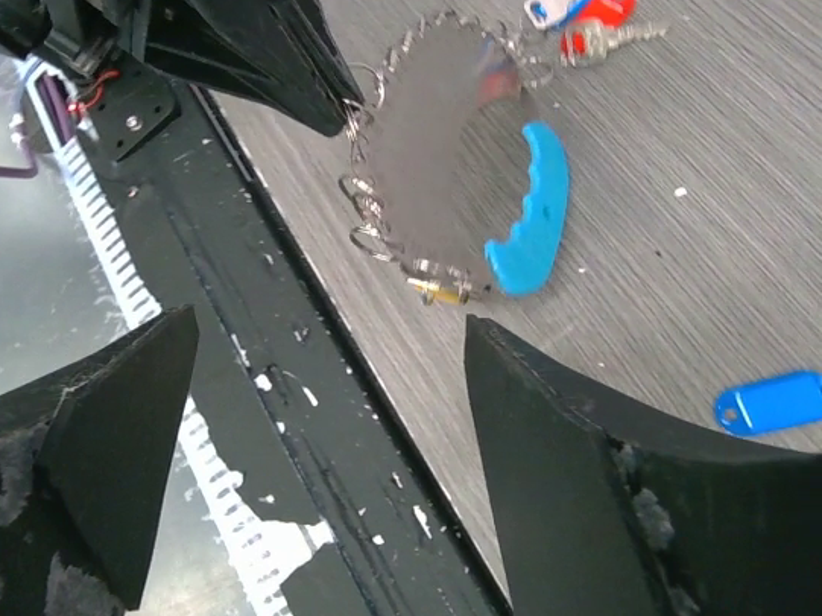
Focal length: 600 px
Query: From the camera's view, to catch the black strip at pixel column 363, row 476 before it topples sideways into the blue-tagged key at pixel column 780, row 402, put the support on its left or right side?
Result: right
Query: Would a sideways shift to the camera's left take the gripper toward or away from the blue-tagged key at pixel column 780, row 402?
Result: away from
